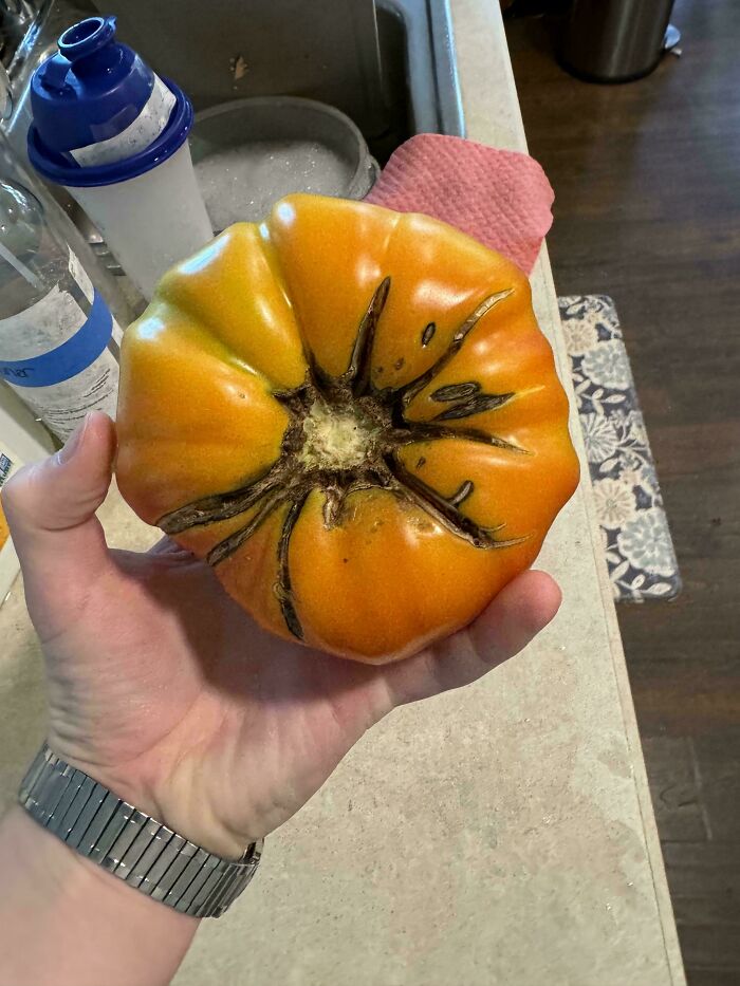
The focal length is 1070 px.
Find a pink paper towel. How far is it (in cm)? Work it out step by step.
Pixel: (470, 192)
Edges: (388, 161), (551, 222)
Span in the image = sqrt((551 - 388)^2 + (222 - 161)^2) = 174 px
Physical span: about 9.2 cm
Depth = focal length * physical span / span in the image = 1070 * 9.2 / 174 = 56.6 cm
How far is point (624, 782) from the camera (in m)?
0.447
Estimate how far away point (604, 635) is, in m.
0.479
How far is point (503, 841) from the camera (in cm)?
44.0
